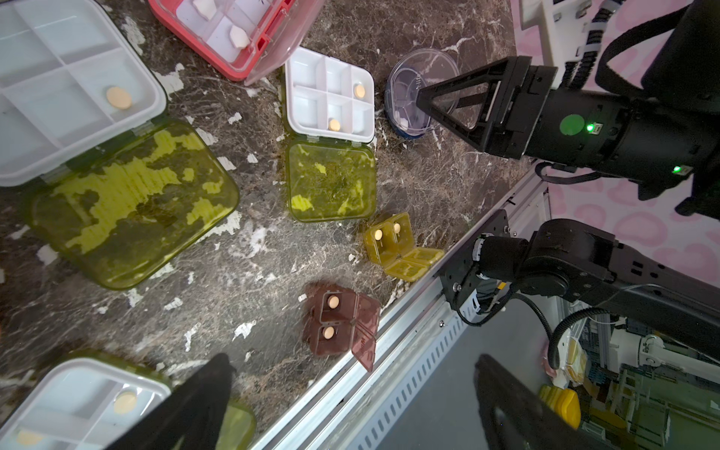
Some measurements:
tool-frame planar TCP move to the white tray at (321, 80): Left by 1.0 in, up by 3.7 in.
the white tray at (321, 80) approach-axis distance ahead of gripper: 7.5 in.
